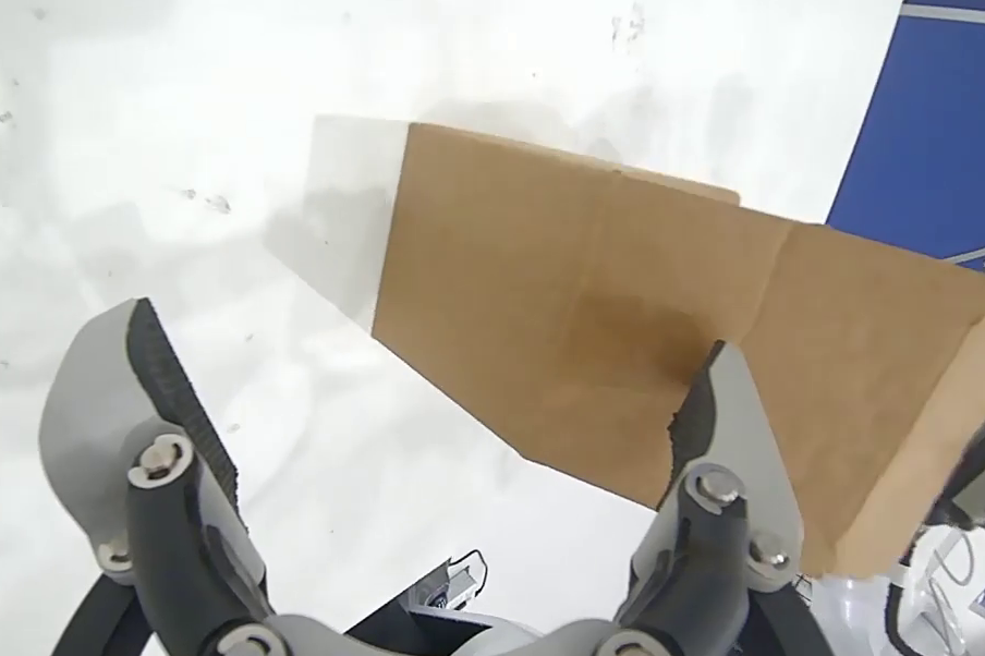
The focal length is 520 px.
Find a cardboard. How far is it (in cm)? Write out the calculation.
Location: (525, 257)
Edge pixels: (639, 503), (736, 202)
Size in the image = √((736 − 639)² + (503 − 202)²) = 316 px
Actual size ≈ 8.0 cm
Distance = focal length × actual size / size in the image = 520 × 8.0 / 316 = 13.2 cm
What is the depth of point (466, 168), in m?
0.15
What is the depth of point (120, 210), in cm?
12.9
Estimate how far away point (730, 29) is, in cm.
27.1
